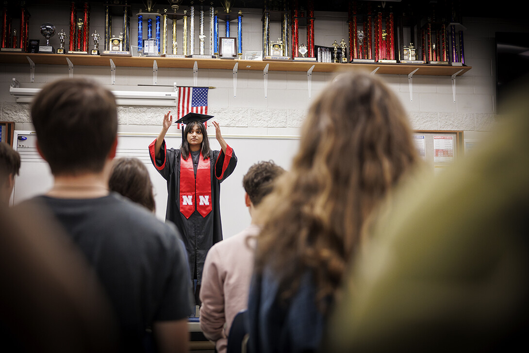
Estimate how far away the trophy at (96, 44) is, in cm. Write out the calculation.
Opposite edges: (96, 29), (95, 55)
Actual size: about 25.9 cm
Size in the image = sqrt((96 - 95)^2 + (55 - 29)^2) = 26 px
Focal length: about 380 px
Depth = focal length * actual size / size in the image = 380 * 25.9 / 26 = 378.5 cm
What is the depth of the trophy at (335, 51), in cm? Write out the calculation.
Opposite edges: (334, 40), (337, 61)
Actual size: about 23.1 cm
Size in the image = sqrt((337 - 334)^2 + (61 - 40)^2) = 21 px
Depth = focal length * actual size / size in the image = 380 * 23.1 / 21 = 418.0 cm
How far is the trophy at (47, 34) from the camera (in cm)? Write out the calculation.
Opposite edges: (48, 22), (46, 53)
Actual size: about 30.7 cm
Size in the image = sqrt((48 - 46)^2 + (53 - 22)^2) = 31 px
Depth = focal length * actual size / size in the image = 380 * 30.7 / 31 = 376.3 cm
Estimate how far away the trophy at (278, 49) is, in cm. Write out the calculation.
Opposite edges: (263, 57), (290, 57)
Actual size: about 28.3 cm
Size in the image = 290 - 263 = 27 px
Depth = focal length * actual size / size in the image = 380 * 28.3 / 27 = 398.3 cm
